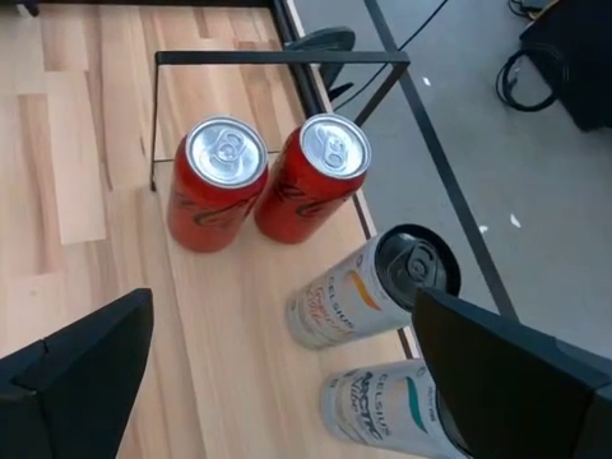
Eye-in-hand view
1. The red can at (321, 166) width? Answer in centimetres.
Approx. 6 centimeters
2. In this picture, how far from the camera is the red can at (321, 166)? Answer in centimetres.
Approx. 29 centimeters
